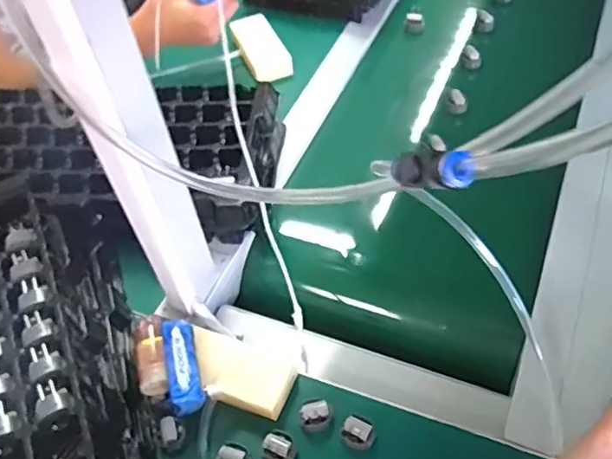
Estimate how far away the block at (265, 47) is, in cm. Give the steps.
Edges: (245, 16), (278, 80)
Actual size ≈ 9.8 cm
Apparent size = √((278 - 245)² + (80 - 16)²) = 72 px
Focal length ≈ 590 px
Distance = focal length · actual size / apparent size = 590 · 9.8 / 72 = 80.3 cm
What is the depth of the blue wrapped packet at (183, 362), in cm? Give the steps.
Edges: (171, 319), (190, 414)
Actual size ≈ 8.2 cm
Apparent size = √((190 - 171)² + (414 - 319)²) = 97 px
Distance = focal length · actual size / apparent size = 590 · 8.2 / 97 = 49.9 cm
